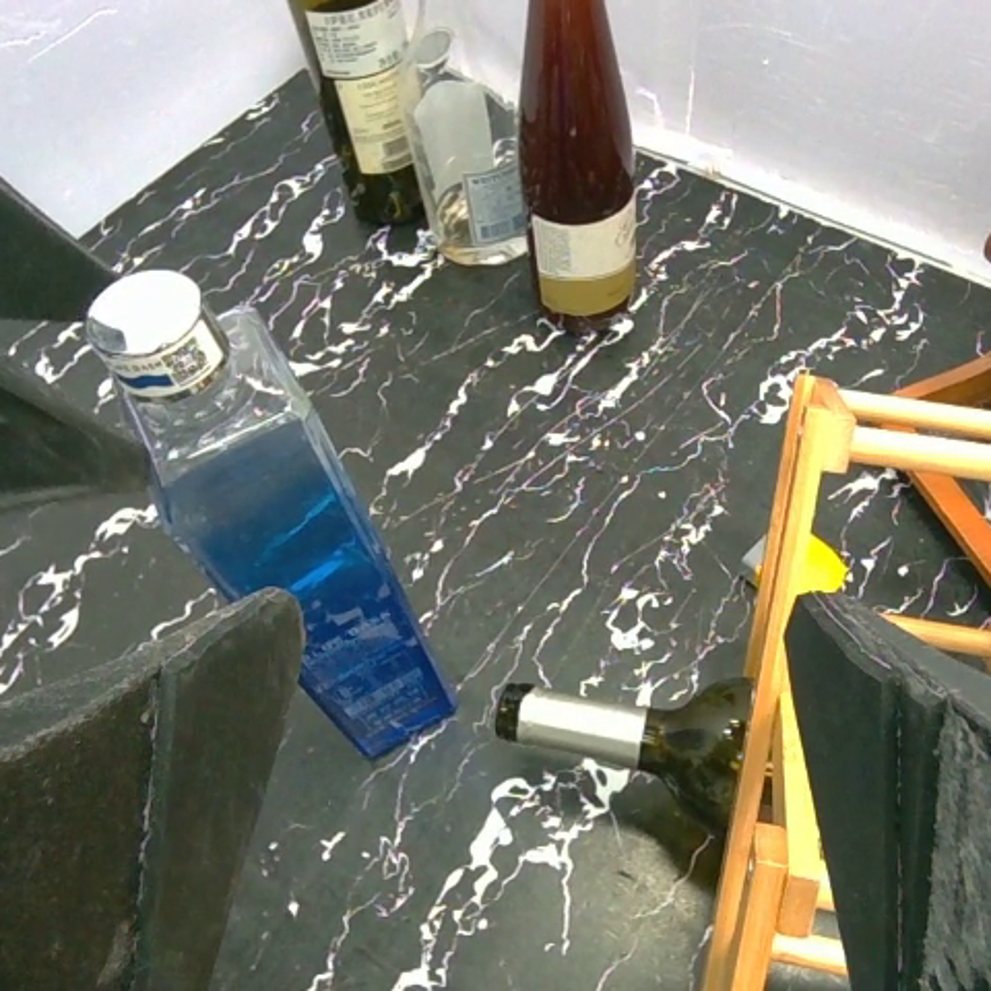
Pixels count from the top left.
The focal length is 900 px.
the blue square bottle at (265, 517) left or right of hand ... left
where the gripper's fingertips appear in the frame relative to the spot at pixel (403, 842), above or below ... above
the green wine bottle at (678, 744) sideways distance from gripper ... right: 5 centimeters
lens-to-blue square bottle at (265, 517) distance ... 30 centimeters
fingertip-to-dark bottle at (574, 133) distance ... 44 centimeters
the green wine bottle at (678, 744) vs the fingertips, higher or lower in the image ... lower
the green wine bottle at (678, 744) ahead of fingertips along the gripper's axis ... 9 centimeters
